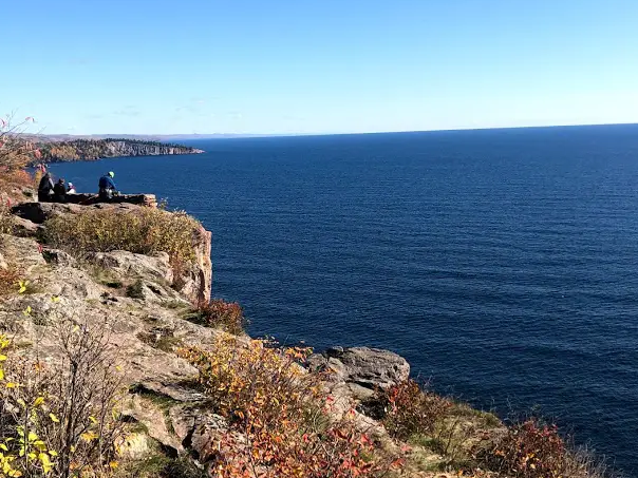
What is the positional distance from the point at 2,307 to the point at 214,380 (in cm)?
466

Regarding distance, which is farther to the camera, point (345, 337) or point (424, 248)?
point (424, 248)

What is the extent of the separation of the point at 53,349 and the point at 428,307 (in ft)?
123

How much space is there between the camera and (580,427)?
2974 cm

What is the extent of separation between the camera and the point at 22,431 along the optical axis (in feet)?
16.7

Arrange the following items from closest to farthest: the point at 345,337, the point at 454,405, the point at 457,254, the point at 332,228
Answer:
the point at 454,405, the point at 345,337, the point at 457,254, the point at 332,228

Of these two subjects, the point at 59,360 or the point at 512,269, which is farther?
the point at 512,269

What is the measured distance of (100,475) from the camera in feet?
21.9

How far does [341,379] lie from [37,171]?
20445 millimetres

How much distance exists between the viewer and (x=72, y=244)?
24123 mm

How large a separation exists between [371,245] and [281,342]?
97.7 ft

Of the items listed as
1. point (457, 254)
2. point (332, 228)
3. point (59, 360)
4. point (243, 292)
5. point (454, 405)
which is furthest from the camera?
point (332, 228)

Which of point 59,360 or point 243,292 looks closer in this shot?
point 59,360

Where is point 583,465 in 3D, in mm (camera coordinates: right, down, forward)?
(8040, 6912, 18241)

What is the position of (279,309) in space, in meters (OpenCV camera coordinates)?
(-3.28, 5.69, 45.14)

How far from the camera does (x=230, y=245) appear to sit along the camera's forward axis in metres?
65.8

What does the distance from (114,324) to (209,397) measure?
4621 millimetres

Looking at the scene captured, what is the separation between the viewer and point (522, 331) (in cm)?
4055

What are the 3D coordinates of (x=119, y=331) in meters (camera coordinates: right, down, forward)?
(-5.39, 2.51, 14.77)

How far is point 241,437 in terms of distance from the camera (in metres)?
10.1

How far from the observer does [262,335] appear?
1566 inches

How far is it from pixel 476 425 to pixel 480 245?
154 ft

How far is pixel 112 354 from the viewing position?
40.4ft
